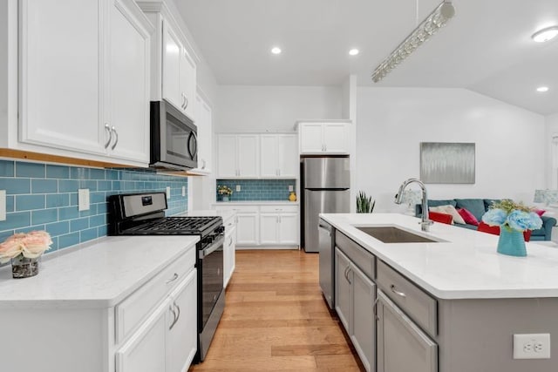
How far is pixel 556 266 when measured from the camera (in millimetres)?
1101

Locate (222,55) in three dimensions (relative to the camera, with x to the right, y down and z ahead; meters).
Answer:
(-0.86, -2.00, 4.16)

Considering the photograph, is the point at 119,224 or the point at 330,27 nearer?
the point at 119,224

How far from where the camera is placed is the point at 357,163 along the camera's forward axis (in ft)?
17.9

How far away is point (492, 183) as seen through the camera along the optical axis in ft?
18.3

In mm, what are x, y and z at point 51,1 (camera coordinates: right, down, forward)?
(-800, -649, 954)

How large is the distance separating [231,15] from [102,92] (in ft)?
8.24

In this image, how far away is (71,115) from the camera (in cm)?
105

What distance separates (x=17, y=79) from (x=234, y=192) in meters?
4.46

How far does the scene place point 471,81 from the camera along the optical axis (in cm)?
512

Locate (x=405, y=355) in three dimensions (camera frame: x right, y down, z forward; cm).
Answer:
(53, 70, 113)

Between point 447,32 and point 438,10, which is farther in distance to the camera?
point 447,32

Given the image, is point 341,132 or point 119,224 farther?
point 341,132

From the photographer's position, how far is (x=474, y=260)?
1.20 metres

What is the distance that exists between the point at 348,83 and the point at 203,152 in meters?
3.20

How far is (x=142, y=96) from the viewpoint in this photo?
161 cm

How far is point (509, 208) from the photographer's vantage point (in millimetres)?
1242

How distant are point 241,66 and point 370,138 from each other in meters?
2.82

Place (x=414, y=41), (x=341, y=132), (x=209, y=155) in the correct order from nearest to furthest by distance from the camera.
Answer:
(x=414, y=41) → (x=209, y=155) → (x=341, y=132)

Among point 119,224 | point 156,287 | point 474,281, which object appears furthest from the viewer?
point 119,224

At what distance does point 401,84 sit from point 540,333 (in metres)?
5.31

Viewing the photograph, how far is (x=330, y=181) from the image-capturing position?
15.5ft

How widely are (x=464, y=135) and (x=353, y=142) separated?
2.61 metres
